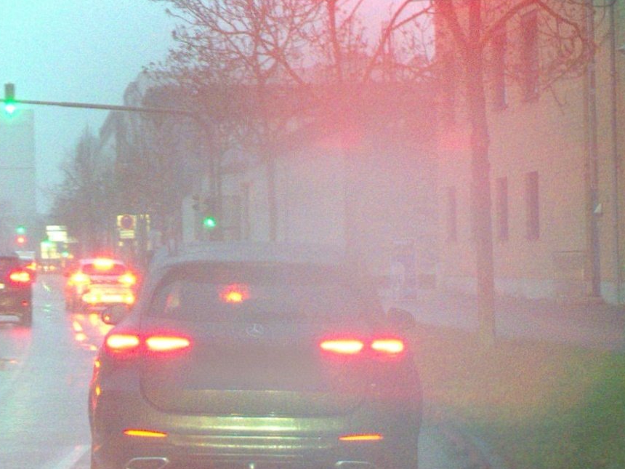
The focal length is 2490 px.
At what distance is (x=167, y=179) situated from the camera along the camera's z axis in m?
13.1

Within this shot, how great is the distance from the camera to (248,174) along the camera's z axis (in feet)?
43.1

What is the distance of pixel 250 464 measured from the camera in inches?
514

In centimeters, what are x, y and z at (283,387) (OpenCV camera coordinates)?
(-15, 80, 1314)

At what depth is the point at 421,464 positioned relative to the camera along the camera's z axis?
43.0 ft

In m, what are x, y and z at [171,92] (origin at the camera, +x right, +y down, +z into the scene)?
(-0.75, -0.75, 13.20)

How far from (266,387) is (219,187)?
1.08 m

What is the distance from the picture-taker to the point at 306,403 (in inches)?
519

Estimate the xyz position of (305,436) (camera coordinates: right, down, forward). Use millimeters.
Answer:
(-37, 1056, 13094)

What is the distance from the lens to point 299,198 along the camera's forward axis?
43.2ft

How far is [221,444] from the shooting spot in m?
13.1

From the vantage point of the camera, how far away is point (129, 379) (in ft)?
42.9

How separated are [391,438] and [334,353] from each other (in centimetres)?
53

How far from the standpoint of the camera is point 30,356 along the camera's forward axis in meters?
13.1

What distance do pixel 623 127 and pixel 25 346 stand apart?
40.3 meters

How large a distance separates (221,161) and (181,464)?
1.60 metres

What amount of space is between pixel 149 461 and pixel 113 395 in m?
0.40

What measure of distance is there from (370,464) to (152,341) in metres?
1.31
